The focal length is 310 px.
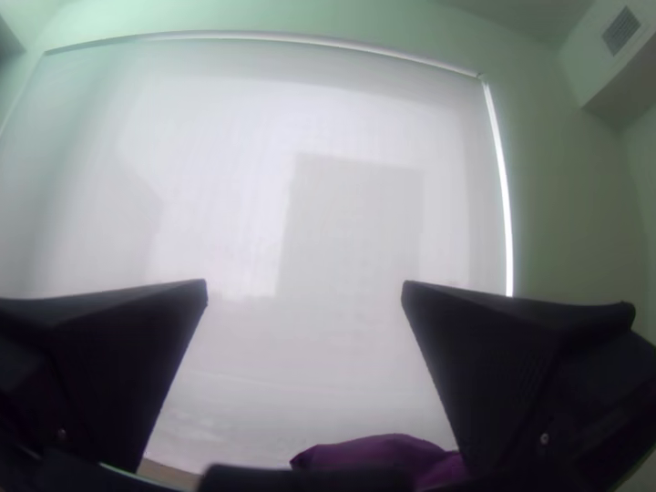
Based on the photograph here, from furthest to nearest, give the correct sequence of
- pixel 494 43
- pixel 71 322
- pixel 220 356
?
pixel 494 43, pixel 220 356, pixel 71 322

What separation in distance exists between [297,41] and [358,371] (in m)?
0.99

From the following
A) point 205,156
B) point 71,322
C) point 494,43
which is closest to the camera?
point 71,322

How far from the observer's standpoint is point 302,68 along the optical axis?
33.21 inches

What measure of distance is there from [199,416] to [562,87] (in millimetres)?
1805

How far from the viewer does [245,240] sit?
0.72 meters

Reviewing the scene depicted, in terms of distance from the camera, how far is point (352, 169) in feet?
2.58

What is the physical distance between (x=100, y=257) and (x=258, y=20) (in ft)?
3.03

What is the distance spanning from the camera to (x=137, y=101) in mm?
759

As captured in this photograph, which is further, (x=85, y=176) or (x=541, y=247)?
(x=541, y=247)

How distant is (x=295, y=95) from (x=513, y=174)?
0.71 m

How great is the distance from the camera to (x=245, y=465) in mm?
592

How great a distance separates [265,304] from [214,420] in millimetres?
312

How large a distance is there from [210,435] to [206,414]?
56mm

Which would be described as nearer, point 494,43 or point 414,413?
point 414,413

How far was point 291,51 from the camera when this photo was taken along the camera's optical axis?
2.805ft

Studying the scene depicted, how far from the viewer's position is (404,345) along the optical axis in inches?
27.99

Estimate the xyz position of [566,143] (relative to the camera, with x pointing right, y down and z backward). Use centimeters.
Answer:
(95.0, -36.2, -91.8)

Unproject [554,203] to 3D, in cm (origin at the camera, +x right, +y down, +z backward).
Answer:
(76.5, -11.5, -84.6)

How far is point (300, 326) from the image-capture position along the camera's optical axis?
694 mm

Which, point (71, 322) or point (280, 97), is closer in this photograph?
point (71, 322)

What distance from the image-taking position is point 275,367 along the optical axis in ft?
2.19

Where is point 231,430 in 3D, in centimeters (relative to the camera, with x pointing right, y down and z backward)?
(-21.2, 43.8, -61.4)
